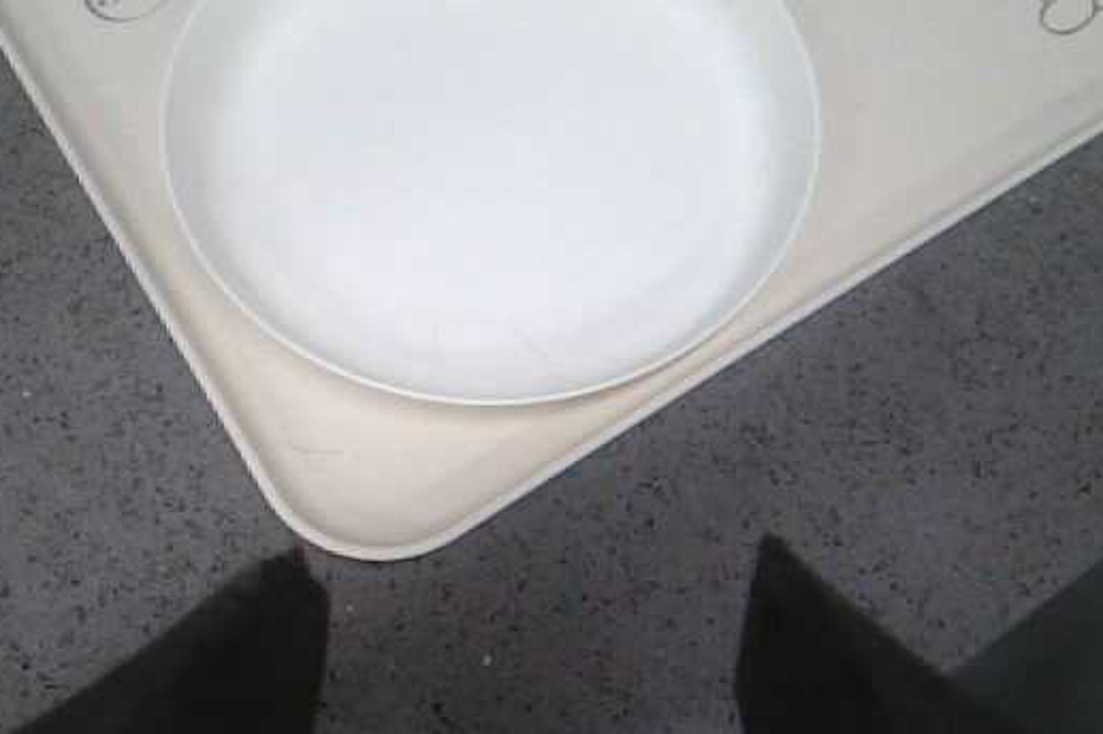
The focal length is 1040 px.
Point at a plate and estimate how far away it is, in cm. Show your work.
Pixel: (491, 146)
Opposite edges: (167, 168), (816, 168)
Apparent size = 816 - 167 = 649 px
Physical size ≈ 18.2 cm
Depth = focal length × physical size / apparent size = 1040 × 18.2 / 649 = 29.2 cm
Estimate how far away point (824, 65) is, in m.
0.328
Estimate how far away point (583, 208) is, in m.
0.306
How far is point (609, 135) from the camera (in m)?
0.315
